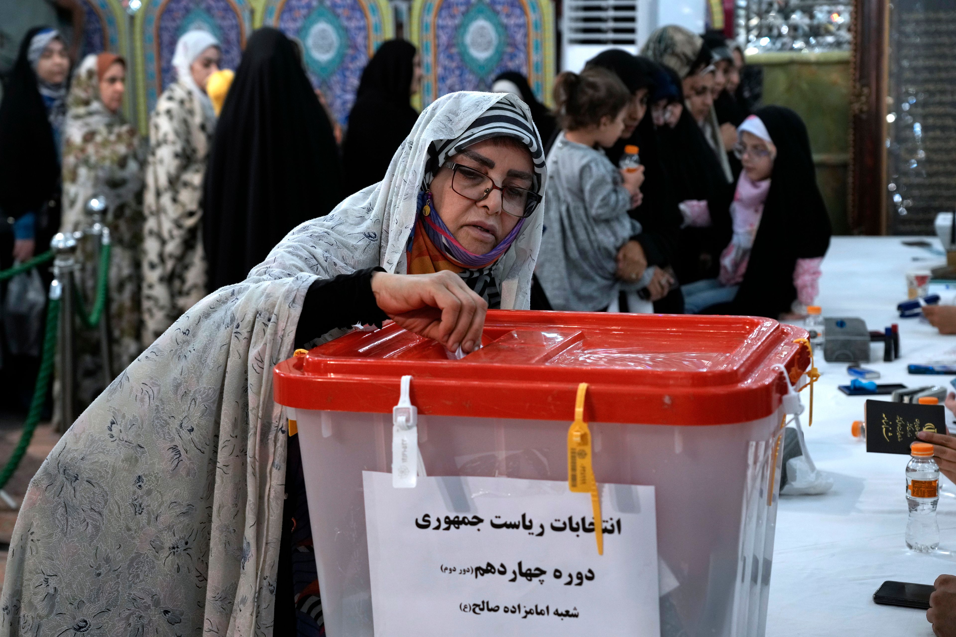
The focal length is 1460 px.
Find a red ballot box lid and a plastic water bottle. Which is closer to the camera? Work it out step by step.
Red ballot box lid: at (556, 368), depth ≈ 149.0 cm
Plastic water bottle: at (923, 499), depth ≈ 216.0 cm
Comparison: 149.0 < 216.0
Answer: red ballot box lid
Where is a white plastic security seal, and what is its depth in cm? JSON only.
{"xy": [405, 441], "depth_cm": 150.8}
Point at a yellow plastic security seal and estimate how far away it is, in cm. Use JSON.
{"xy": [583, 463], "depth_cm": 145.5}
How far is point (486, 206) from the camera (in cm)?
216.0
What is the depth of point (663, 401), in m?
1.454
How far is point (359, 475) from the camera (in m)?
1.574
